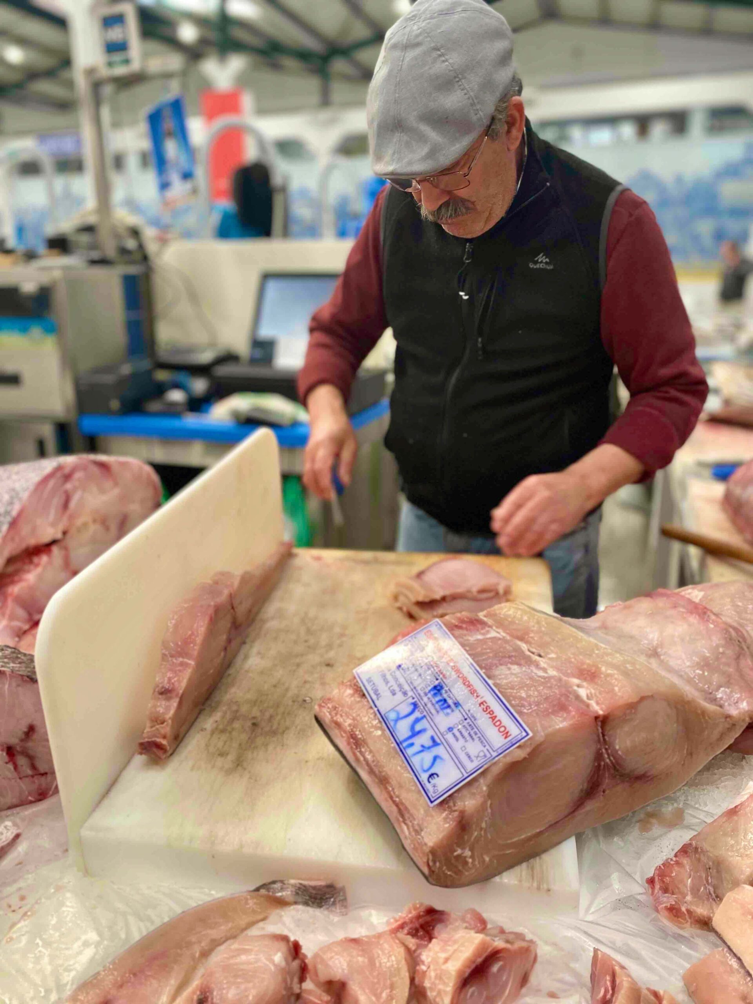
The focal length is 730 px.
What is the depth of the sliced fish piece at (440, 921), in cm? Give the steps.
Opposite edges: (390, 920), (485, 930)
Physical size ≈ 11.2 cm
Size in pixels = √((485 - 390)² + (930 - 920)²) = 96 px
Distance = focal length × physical size / size in pixels = 730 × 11.2 / 96 = 85.2 cm
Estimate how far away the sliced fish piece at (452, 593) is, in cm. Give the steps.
Opposite edges: (394, 602), (508, 580)
Physical size ≈ 23.4 cm
Size in pixels = √((508 - 394)² + (602 - 580)²) = 116 px
Distance = focal length × physical size / size in pixels = 730 × 23.4 / 116 = 147.3 cm
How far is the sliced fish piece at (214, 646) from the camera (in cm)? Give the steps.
Opposite edges: (284, 541), (157, 761)
Physical size ≈ 40.4 cm
Size in pixels = √((284 - 157)² + (761 - 541)²) = 254 px
Distance = focal length × physical size / size in pixels = 730 × 40.4 / 254 = 116.1 cm
